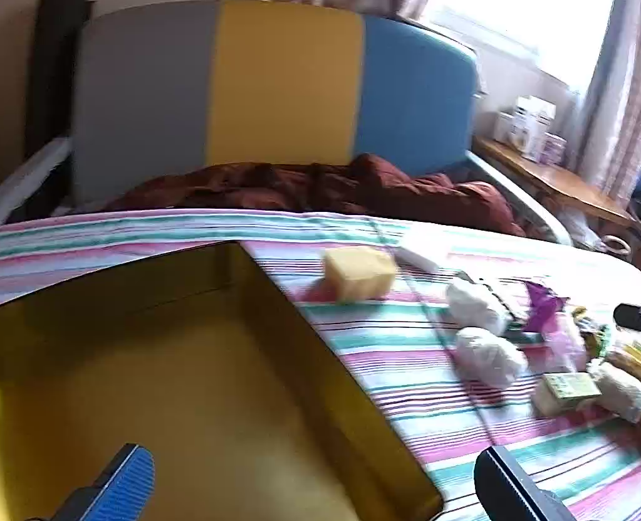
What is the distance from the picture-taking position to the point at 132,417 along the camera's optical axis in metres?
0.23

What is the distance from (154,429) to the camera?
0.743 ft

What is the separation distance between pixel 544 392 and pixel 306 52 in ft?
3.06

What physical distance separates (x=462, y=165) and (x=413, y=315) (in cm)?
88.6

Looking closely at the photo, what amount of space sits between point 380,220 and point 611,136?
1492 mm

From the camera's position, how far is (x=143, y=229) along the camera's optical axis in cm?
43.8

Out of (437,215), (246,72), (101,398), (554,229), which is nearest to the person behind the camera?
(101,398)

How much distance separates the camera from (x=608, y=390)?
29.5 cm

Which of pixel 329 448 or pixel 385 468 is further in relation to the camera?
pixel 329 448

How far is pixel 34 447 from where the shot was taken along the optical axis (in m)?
0.19

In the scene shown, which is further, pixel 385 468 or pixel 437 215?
pixel 437 215

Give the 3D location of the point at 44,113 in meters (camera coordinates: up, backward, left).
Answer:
(0.464, -0.833, 0.767)

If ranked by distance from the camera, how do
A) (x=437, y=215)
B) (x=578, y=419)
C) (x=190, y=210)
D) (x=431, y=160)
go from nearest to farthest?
(x=578, y=419)
(x=190, y=210)
(x=437, y=215)
(x=431, y=160)

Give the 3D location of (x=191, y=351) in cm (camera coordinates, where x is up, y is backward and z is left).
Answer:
(-7.1, -29.3, 10.5)

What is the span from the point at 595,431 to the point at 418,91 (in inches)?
38.24

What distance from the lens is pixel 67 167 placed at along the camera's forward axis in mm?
859

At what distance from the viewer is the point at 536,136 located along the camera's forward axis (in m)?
1.22

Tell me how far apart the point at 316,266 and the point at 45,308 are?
0.28m

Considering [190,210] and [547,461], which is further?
[190,210]

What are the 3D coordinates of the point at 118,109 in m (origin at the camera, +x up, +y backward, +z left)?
(0.414, -0.842, 0.508)

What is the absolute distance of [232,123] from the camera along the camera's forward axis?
92.8 centimetres

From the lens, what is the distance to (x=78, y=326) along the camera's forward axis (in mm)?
285

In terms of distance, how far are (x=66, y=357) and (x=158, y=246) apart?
0.18 meters
